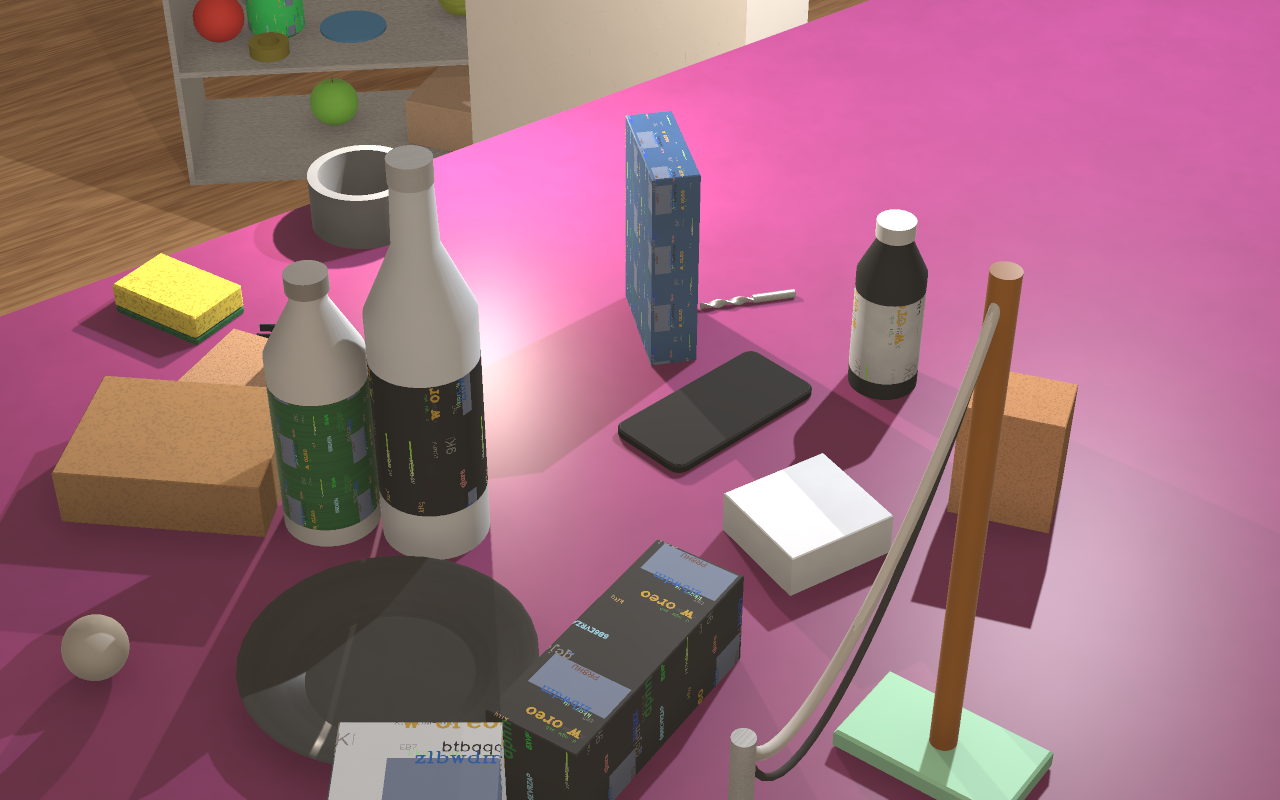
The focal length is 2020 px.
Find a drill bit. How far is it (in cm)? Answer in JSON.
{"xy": [753, 298], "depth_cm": 166.1}
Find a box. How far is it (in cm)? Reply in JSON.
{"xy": [662, 236], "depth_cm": 152.4}
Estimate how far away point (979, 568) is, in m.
1.162
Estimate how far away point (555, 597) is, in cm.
138.1
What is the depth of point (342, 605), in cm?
135.9
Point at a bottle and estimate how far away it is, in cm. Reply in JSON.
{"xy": [425, 377], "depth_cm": 131.6}
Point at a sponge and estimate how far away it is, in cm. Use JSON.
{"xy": [178, 298], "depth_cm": 162.0}
